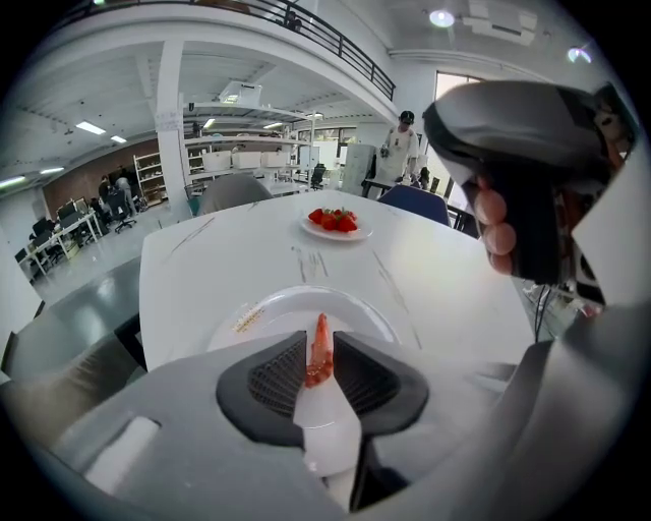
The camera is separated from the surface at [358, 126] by 167.9 in.
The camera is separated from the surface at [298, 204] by 17.6 in.
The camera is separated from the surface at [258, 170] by 74.7 in.
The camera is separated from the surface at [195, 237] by 9.7 in.
